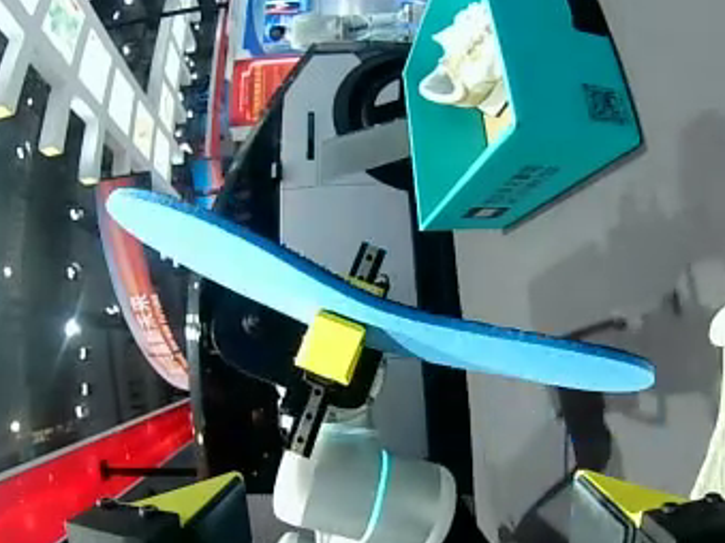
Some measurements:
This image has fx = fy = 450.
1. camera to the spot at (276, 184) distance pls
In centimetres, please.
Somewhere near 272.1 cm.
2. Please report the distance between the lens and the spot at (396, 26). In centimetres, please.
About 480.1 cm.
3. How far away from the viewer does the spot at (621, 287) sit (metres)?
Around 0.417 m.
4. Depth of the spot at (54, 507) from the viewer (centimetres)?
It's 441.4 cm away.
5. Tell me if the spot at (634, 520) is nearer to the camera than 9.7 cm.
Yes.
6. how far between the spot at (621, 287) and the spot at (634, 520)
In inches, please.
They're about 16.3 in apart.
